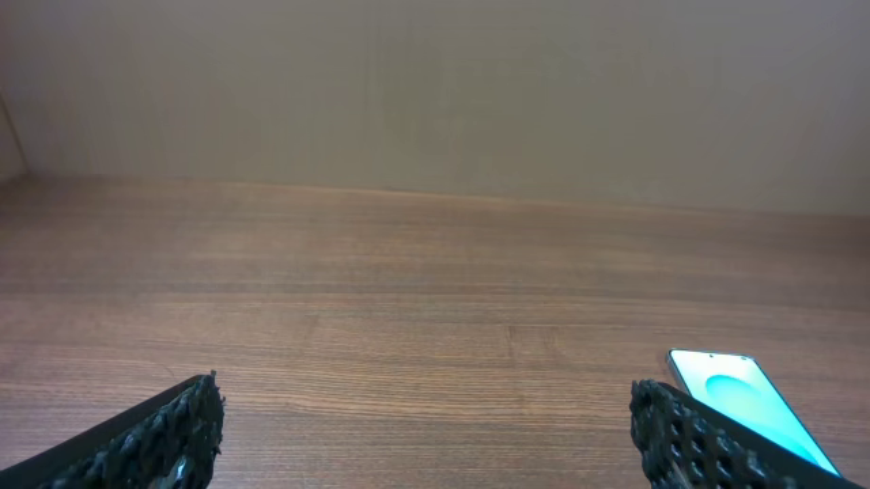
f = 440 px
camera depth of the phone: 337 mm
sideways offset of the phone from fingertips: right: 223 mm
